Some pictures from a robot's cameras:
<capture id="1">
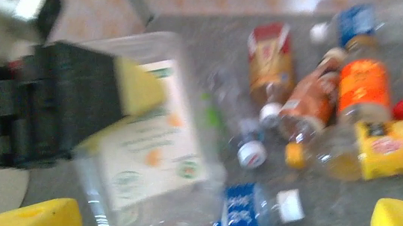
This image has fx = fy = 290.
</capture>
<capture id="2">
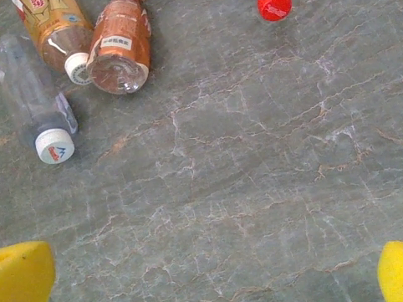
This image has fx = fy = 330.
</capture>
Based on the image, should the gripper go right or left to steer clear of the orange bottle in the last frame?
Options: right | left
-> right
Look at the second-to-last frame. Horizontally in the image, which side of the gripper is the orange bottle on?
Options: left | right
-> right
